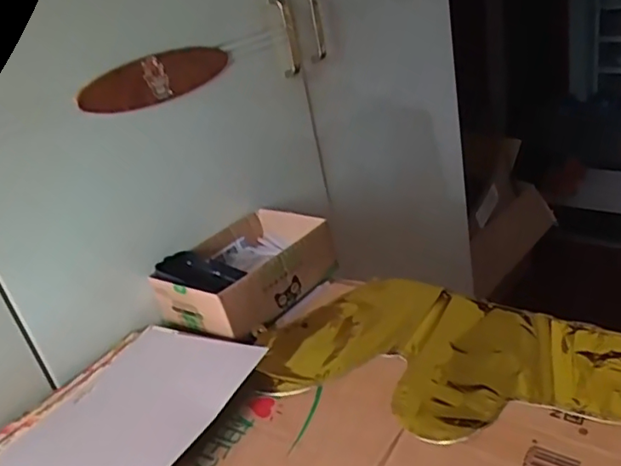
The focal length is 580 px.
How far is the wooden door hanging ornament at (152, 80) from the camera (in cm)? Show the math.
Edge pixels: (77, 105), (229, 54)
Real span ≈ 17.2 cm
Span in pixels = √((229 - 77)² + (105 - 54)²) = 160 px
Distance = focal length · real span / span in pixels = 580 · 17.2 / 160 = 62.4 cm
